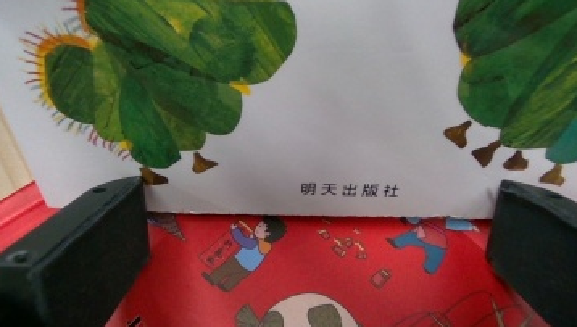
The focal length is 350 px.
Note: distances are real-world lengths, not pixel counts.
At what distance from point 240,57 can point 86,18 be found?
1.13 inches

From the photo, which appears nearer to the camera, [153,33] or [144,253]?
[153,33]

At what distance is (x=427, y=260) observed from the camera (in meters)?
0.095

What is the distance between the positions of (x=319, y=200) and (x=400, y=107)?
0.029 metres

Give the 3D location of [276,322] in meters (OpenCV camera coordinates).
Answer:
(-0.003, 0.039, 0.086)

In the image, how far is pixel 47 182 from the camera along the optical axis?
0.084 meters

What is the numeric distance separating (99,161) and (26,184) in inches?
1.82

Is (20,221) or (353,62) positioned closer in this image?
(353,62)

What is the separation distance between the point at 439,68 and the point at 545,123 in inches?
1.08

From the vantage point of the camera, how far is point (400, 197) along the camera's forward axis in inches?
3.34

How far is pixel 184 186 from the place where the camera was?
0.273 feet

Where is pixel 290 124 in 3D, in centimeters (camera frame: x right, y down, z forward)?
(0.0, -0.8, 7.4)

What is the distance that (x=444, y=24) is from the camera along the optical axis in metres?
0.063

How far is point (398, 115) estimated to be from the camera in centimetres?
7.3

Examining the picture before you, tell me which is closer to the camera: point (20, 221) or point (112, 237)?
point (112, 237)

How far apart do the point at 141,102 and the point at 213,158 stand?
0.019 m

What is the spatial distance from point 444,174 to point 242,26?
55 mm

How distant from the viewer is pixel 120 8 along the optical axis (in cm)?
6.1

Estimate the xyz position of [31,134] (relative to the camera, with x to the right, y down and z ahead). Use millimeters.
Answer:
(-57, -6, 77)

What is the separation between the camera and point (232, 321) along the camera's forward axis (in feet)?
0.282

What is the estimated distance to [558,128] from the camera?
7.4 cm
